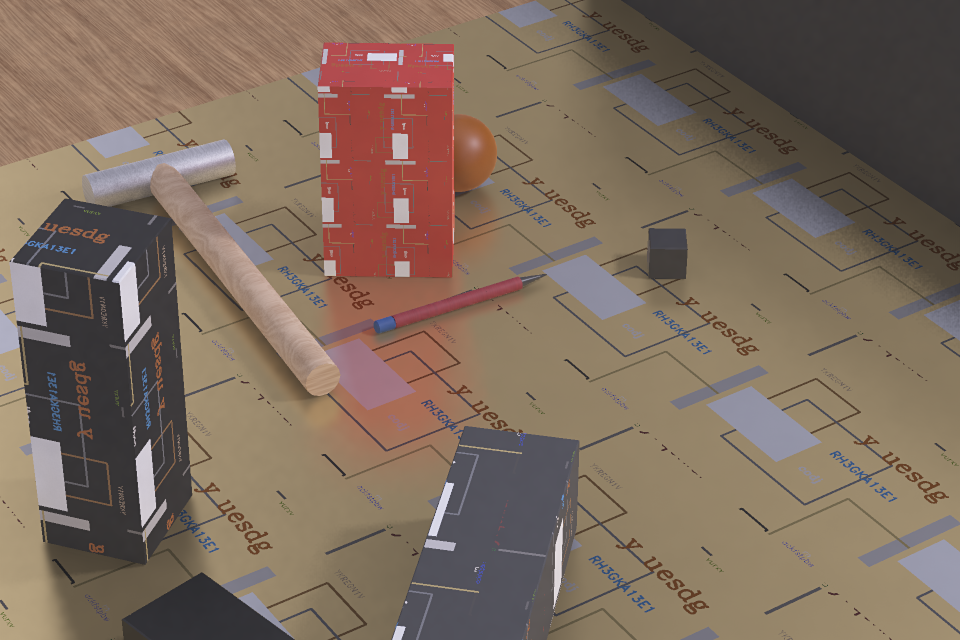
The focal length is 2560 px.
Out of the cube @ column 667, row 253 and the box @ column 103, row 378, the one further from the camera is the cube.
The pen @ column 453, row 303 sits 1.75 m from the camera.
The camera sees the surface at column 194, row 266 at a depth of 1.80 m.
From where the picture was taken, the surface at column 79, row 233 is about 1.46 m away.
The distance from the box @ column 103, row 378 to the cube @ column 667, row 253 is 0.47 m.
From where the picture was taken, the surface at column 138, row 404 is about 1.48 m away.
